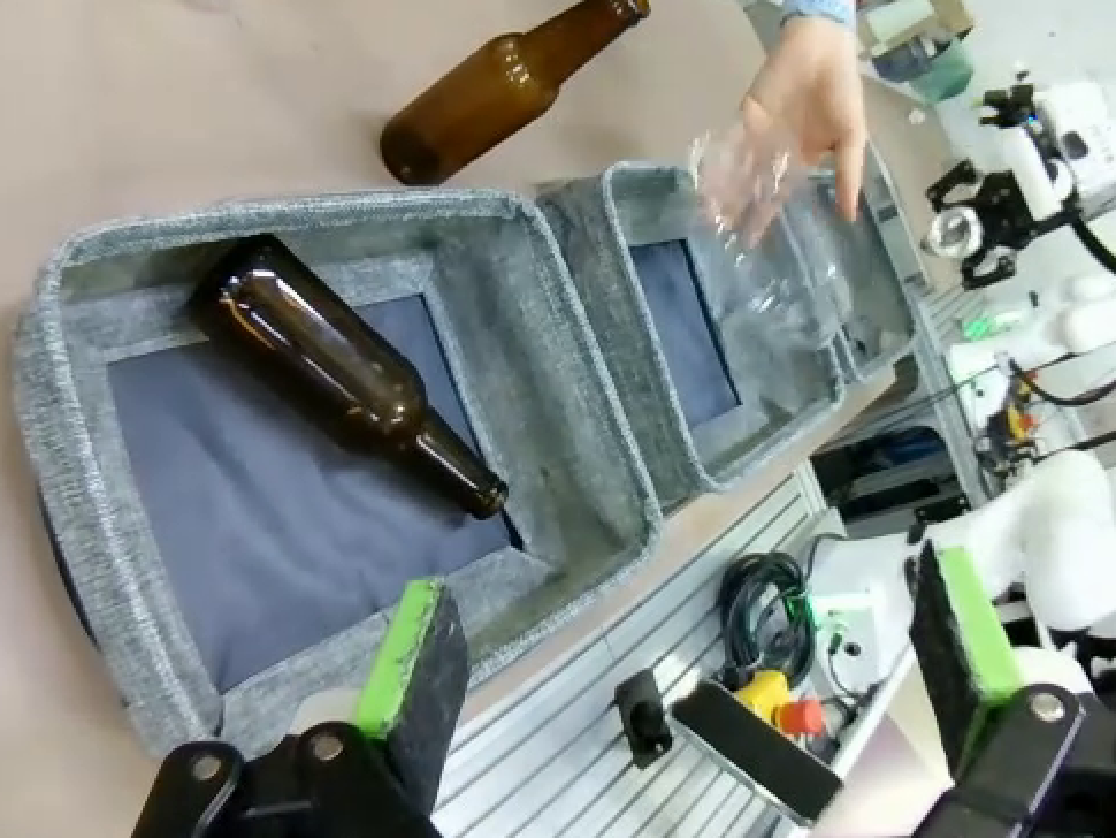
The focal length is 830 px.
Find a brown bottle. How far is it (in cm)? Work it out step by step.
Location: (507, 84)
Edges: (488, 41), (539, 115)
Size in the image = √((539 − 488)² + (115 − 41)²) = 90 px
Actual size ≈ 5.1 cm
Depth = focal length × actual size ÷ size in the image = 830 × 5.1 ÷ 90 = 47.0 cm
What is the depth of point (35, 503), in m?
0.304
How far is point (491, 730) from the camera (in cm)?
60.2
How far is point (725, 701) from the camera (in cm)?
69.1
